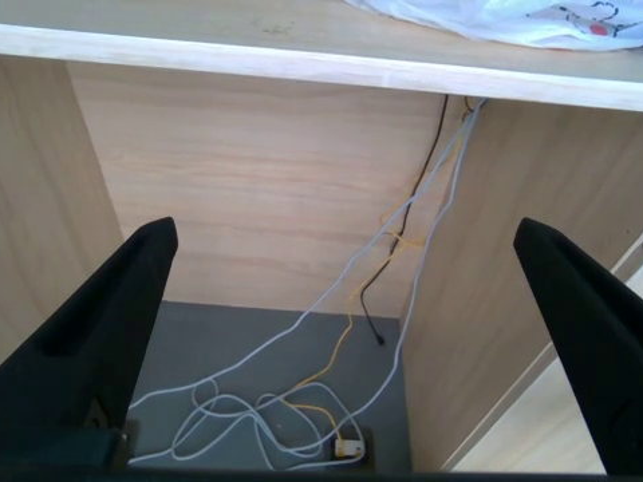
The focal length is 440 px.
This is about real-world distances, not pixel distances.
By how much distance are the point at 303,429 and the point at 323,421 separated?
0.05 metres

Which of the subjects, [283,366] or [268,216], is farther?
[283,366]

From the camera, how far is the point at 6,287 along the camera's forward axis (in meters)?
0.72

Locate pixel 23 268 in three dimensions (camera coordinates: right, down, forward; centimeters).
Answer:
(-49.4, 4.7, 75.6)

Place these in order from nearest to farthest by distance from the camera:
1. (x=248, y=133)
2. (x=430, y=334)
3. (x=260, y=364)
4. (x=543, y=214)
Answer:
1. (x=543, y=214)
2. (x=248, y=133)
3. (x=430, y=334)
4. (x=260, y=364)

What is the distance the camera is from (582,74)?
0.839 ft

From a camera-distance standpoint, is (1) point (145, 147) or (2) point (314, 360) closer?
(1) point (145, 147)

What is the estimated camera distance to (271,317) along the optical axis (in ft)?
4.24

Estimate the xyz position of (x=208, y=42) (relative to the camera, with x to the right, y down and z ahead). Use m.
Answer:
(-0.060, -0.105, 0.246)

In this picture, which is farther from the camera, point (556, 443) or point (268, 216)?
point (268, 216)

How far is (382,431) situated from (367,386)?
0.384ft

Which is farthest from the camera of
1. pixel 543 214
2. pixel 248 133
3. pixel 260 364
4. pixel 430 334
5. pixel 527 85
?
pixel 260 364

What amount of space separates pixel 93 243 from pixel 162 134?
0.28 meters

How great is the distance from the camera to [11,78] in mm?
701

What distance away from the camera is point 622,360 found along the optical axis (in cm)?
9.0

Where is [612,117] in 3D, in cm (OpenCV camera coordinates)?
(30.2, -12.8, 48.2)

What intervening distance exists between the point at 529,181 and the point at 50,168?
0.79 m

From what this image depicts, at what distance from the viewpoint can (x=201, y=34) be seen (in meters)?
0.25

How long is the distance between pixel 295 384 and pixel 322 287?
26.3cm

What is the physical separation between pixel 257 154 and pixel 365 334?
1.978 feet

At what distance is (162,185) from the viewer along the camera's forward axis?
1.02m

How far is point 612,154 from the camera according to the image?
479mm

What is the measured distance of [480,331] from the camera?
76.0 cm
